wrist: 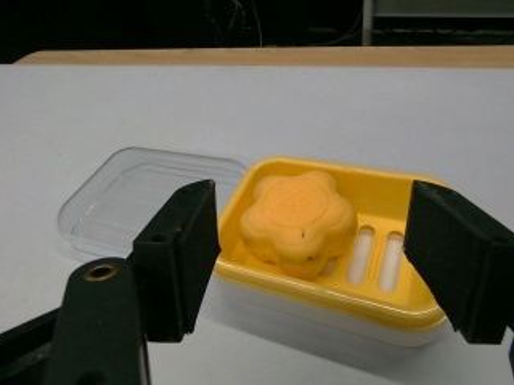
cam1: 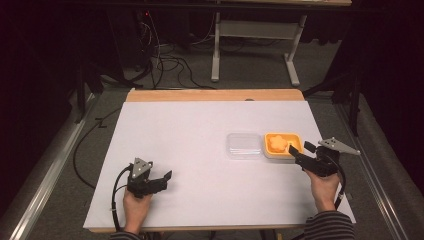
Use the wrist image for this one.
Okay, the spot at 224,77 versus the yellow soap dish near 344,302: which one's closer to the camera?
yellow soap dish near 344,302

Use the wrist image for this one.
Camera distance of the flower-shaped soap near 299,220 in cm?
18.0

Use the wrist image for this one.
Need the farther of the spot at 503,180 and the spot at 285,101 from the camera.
spot at 285,101

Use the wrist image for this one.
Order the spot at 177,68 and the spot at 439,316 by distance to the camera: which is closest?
spot at 439,316

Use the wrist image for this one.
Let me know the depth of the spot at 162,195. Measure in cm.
28.5

